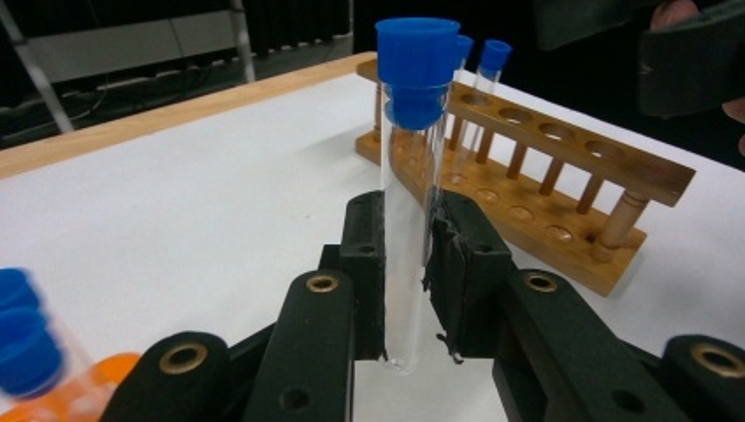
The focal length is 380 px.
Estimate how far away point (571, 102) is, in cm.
95.1
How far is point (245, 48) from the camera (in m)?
1.67
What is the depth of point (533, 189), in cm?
31.3
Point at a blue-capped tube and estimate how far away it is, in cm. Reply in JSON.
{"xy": [415, 39], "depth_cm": 5.9}
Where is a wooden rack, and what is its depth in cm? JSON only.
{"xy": [585, 241], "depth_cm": 26.9}
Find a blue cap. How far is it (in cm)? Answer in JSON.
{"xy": [28, 352], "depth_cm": 8.9}
